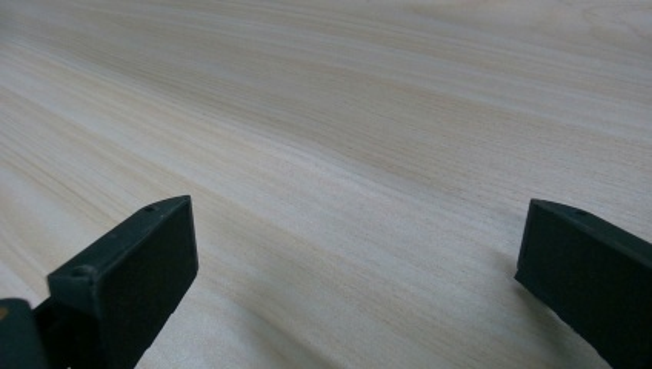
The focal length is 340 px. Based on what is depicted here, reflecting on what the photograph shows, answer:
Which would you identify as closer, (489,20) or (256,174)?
(256,174)

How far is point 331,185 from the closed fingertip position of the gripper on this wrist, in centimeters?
1.6

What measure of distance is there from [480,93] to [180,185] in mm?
129

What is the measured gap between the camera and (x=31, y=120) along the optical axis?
0.182 m

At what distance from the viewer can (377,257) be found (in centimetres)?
10.8

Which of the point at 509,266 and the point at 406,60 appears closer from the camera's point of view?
the point at 509,266

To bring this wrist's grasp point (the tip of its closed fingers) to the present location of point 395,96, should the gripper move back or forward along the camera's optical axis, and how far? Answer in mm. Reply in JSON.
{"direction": "forward", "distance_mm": 31}

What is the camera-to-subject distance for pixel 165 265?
2.88 inches

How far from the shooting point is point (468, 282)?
0.324 ft

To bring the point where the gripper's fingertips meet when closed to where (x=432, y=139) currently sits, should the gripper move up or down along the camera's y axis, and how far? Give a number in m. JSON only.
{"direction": "up", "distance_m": 0.024}

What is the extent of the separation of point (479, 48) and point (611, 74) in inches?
1.98

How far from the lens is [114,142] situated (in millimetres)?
160

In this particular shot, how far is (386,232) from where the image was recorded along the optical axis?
0.111m

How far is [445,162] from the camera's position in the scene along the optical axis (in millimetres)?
122

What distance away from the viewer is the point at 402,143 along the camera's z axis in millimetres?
129

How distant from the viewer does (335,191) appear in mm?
123

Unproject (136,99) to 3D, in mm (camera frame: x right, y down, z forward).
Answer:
(-100, -45, 175)

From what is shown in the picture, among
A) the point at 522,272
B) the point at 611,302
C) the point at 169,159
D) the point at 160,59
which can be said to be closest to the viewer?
the point at 611,302

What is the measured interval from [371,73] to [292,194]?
70mm

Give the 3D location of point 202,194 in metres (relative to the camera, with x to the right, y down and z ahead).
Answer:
(-0.049, 0.004, 0.134)

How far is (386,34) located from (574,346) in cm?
14.6

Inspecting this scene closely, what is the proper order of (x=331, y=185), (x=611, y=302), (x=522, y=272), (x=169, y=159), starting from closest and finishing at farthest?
1. (x=611, y=302)
2. (x=522, y=272)
3. (x=331, y=185)
4. (x=169, y=159)

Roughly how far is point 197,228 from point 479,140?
0.110m

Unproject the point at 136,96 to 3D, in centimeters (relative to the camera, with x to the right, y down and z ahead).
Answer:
(-10.0, -4.7, 17.6)

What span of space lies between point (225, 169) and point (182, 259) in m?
0.063

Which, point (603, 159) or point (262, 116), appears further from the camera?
point (262, 116)

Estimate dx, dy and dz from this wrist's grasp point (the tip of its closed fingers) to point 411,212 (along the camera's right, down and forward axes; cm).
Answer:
(2.0, 0.3, 0.1)
